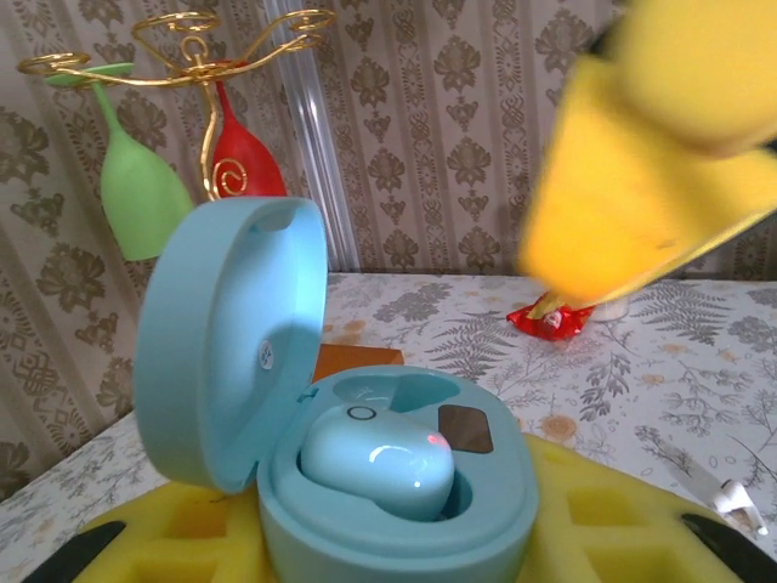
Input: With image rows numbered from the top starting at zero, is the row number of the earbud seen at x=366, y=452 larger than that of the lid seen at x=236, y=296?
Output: Yes.
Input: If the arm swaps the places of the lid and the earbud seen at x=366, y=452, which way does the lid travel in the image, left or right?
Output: Right.
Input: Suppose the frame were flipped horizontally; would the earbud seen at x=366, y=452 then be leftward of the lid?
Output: Yes.
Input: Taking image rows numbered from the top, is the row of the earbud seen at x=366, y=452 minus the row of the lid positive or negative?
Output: Positive.
